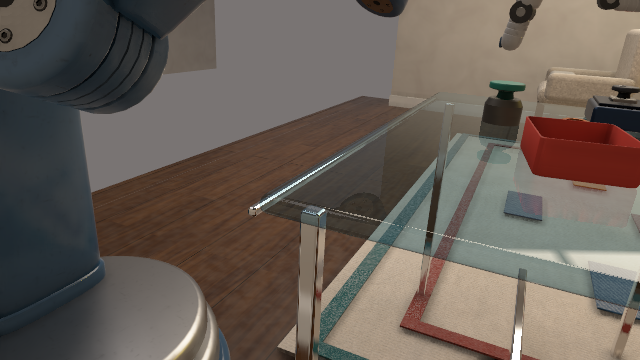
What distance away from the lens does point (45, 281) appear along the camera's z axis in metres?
0.91

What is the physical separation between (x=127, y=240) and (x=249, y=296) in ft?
2.19

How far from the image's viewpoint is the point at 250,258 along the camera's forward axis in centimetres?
174.5

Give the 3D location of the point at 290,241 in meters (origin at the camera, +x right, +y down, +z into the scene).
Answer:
(-0.128, 0.266, 1.894)

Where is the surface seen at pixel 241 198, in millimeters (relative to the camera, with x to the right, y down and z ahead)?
(-415, 98, 2313)

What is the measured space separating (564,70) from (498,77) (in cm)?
68.8

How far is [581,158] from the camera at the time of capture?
0.57 meters

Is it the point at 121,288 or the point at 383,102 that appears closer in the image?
the point at 121,288

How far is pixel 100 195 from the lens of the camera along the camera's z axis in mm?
2260

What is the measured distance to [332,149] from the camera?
3.27 m

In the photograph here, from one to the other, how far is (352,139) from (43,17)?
10.998ft

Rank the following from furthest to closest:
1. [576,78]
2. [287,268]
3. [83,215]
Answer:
[576,78] > [287,268] > [83,215]

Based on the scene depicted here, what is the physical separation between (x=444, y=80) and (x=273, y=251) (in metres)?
3.68

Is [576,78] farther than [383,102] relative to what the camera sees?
No

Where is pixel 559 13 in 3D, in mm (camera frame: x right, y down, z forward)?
(2294, -1595, 4189)

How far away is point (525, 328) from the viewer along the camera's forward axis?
1391mm

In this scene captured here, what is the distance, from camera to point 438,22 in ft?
15.36

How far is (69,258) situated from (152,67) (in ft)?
2.55

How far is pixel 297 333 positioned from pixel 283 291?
39.17 inches

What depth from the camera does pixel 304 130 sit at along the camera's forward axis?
3.79 meters

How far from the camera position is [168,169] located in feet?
8.80

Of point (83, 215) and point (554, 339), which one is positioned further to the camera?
point (554, 339)

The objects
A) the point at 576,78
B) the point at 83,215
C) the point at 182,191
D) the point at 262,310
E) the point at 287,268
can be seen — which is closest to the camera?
the point at 83,215
